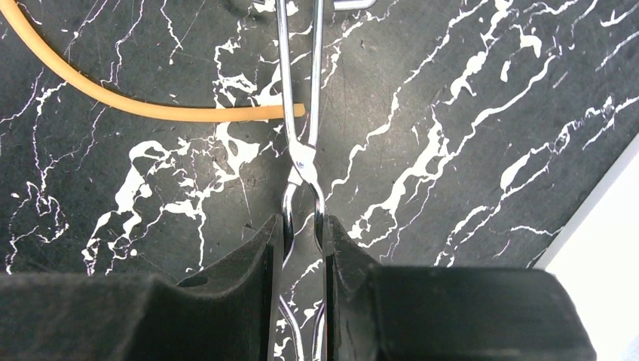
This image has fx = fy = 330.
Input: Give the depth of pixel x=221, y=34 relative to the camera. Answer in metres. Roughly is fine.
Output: approx. 0.17 metres
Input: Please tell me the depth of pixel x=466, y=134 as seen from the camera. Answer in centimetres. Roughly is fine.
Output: approx. 20 centimetres
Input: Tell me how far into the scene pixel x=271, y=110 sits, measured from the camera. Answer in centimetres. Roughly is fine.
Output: approx. 18 centimetres
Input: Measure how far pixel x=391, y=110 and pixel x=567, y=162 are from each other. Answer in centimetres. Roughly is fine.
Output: approx. 13 centimetres
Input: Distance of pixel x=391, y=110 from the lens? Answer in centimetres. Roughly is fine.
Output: approx. 19 centimetres
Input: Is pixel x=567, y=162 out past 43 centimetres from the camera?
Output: nope
